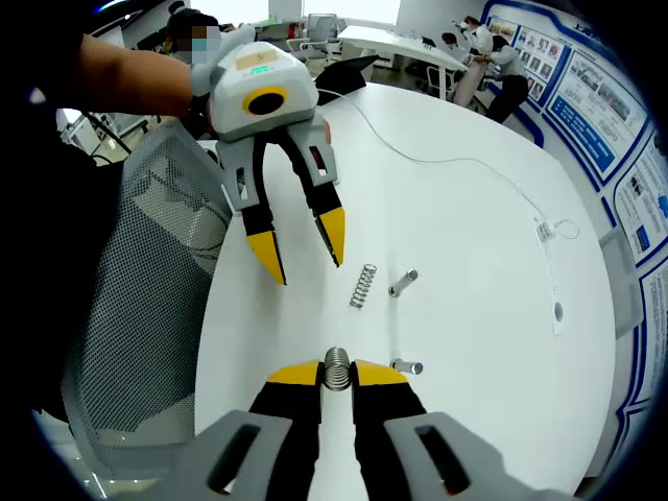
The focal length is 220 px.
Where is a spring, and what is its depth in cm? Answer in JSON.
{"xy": [362, 286], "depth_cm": 25.7}
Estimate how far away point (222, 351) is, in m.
0.213
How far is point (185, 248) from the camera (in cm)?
25.7
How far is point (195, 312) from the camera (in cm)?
27.4
